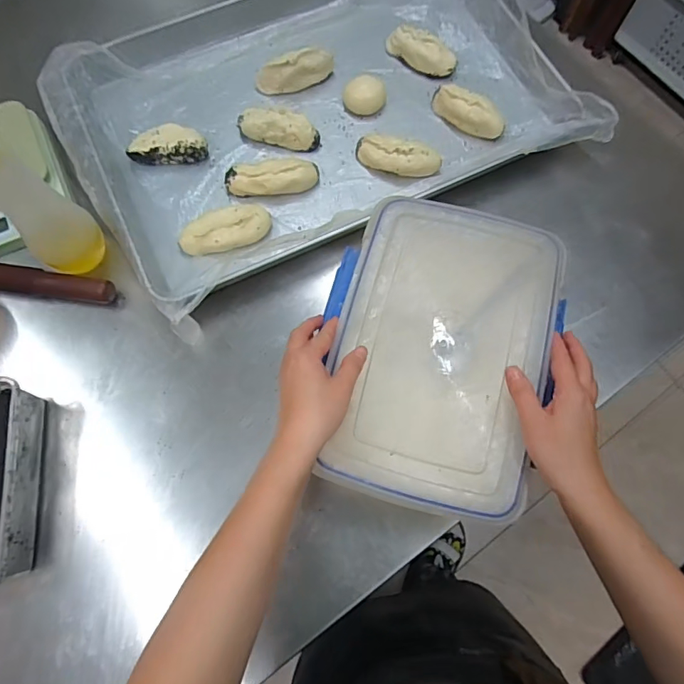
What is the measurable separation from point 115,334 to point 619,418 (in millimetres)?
1358

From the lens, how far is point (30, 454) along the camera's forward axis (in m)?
0.510

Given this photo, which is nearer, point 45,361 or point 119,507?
point 119,507

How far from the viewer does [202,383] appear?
57.2cm

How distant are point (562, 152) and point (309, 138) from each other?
14.16 inches

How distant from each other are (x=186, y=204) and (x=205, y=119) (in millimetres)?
142

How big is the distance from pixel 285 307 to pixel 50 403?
11.56 inches

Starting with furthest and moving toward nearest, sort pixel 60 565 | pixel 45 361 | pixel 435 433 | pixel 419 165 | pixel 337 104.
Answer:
pixel 337 104
pixel 419 165
pixel 45 361
pixel 60 565
pixel 435 433

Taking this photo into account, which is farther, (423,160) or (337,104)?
(337,104)

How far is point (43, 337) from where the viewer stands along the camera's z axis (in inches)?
23.44

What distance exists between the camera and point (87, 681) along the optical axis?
0.469m

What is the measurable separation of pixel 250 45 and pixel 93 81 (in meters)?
0.231

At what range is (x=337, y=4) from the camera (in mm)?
754

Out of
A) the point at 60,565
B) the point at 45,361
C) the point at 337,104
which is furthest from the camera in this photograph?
the point at 337,104

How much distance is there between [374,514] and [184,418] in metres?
0.243

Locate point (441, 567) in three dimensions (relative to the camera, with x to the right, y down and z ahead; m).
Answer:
(0.249, 0.564, 1.195)

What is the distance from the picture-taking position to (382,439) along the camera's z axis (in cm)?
44.3

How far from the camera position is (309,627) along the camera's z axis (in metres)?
0.489

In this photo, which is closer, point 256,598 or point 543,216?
point 256,598

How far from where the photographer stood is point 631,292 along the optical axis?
0.607m

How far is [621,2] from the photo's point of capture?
1797 millimetres

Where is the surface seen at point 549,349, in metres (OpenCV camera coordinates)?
(0.202, 0.007, 0.469)

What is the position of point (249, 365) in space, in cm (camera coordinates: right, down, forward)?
(-11.1, 2.9, 57.7)
